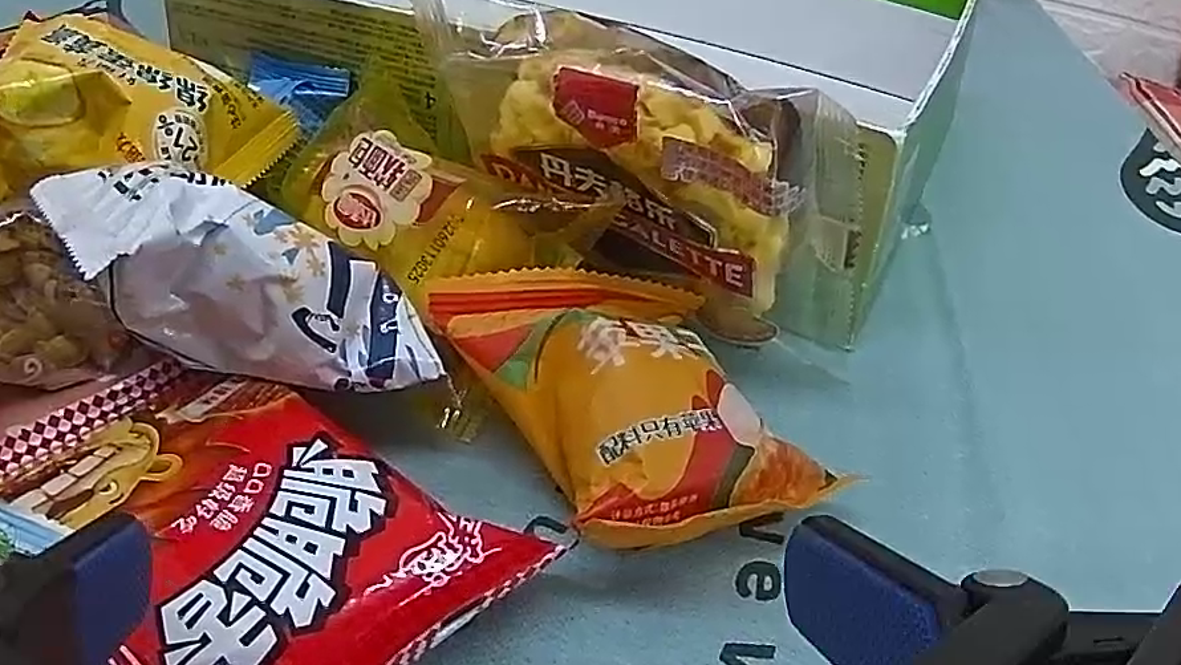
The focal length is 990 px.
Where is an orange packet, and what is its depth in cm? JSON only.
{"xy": [654, 447], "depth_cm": 19.2}
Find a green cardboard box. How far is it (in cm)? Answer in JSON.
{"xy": [772, 4], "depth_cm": 43.8}
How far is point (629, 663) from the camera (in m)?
0.187
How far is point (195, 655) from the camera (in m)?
0.159
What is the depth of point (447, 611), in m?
0.173
